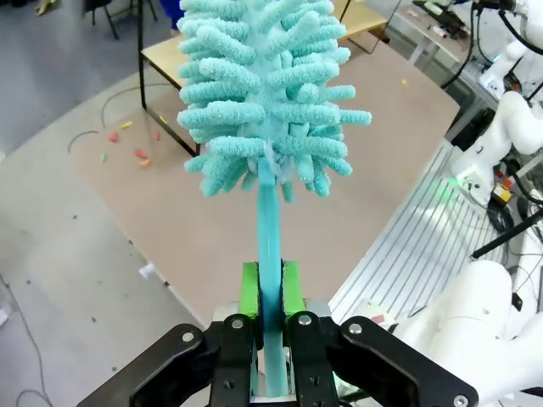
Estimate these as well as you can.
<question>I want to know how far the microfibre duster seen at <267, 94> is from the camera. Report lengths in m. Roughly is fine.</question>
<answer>about 0.11 m</answer>
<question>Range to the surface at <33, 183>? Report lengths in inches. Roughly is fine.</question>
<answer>about 54 in</answer>
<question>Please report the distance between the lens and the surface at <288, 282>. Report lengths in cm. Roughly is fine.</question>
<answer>about 13 cm</answer>
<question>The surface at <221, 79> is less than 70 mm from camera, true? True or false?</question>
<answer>false</answer>
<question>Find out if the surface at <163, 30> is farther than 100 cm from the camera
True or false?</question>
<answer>true</answer>
